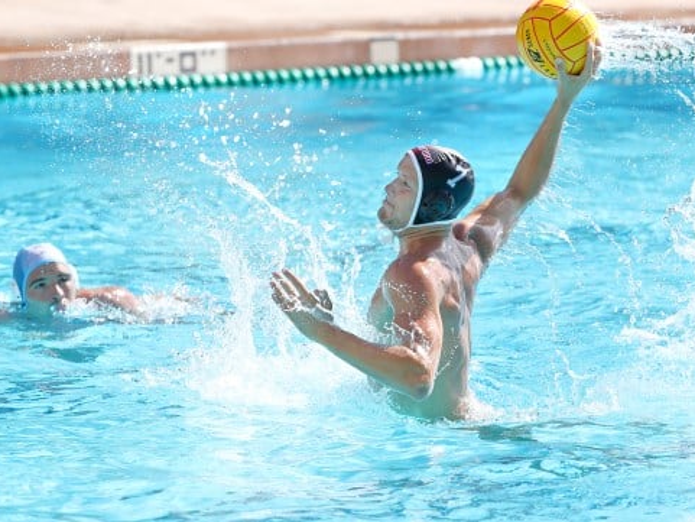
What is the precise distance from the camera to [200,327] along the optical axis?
11.0 meters

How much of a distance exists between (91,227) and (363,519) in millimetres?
6825

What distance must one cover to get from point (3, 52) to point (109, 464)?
11.0m

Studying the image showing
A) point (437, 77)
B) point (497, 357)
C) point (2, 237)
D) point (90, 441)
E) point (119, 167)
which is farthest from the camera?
point (437, 77)

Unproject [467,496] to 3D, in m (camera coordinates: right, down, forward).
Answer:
(0.31, 0.60, 7.51)

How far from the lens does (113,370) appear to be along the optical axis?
10.0 meters

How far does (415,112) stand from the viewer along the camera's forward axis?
1862 cm

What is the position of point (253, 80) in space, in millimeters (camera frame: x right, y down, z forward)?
(-620, -1192, 19487)

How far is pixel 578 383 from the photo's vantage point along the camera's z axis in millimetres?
9591

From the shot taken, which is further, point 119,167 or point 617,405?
point 119,167

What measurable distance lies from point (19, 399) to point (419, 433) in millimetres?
1619

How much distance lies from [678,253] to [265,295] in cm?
269

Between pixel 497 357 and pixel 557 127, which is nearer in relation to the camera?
pixel 557 127

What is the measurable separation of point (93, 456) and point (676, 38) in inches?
123

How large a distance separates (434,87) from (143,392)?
35.0ft

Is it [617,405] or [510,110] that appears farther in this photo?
[510,110]

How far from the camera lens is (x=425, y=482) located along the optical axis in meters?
7.72

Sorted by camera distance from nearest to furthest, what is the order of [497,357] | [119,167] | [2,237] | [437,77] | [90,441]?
[90,441] → [497,357] → [2,237] → [119,167] → [437,77]

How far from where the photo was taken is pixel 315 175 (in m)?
15.5

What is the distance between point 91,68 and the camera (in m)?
19.3

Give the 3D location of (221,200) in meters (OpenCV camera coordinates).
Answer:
(-0.62, -0.30, 14.49)

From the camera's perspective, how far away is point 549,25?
864cm

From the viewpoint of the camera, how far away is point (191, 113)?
17988mm
